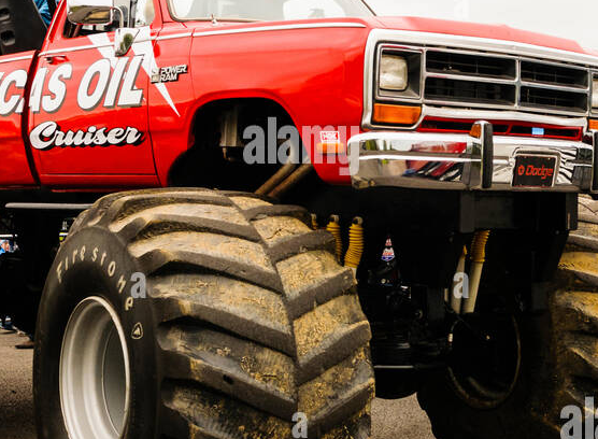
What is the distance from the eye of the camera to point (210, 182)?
5486 mm

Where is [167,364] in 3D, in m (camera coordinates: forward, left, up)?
(3.92, 0.47, -0.52)

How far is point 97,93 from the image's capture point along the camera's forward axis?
18.7 ft

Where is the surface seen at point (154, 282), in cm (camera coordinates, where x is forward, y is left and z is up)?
(406, 54, -23)

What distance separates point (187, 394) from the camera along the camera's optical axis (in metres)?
3.92

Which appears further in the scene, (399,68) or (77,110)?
(77,110)

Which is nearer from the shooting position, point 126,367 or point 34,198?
point 126,367

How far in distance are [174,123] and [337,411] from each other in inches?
73.4

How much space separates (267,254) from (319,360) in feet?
1.49

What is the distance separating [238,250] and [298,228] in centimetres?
32

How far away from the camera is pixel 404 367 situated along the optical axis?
4908 mm

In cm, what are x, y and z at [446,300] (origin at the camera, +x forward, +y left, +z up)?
(498, -67, -37)

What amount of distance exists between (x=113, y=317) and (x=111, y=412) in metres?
0.50

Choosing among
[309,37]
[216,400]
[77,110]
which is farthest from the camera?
[77,110]

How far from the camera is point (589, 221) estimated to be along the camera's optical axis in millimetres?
5588

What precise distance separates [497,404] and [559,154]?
1616mm

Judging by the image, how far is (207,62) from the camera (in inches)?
199

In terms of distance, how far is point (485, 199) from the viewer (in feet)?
15.7

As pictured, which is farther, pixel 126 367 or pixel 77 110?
pixel 77 110

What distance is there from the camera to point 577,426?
5394mm

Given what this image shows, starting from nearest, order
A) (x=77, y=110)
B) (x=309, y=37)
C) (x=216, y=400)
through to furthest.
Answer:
(x=216, y=400) → (x=309, y=37) → (x=77, y=110)

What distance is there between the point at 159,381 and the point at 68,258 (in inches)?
38.4

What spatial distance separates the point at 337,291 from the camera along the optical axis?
4.15m
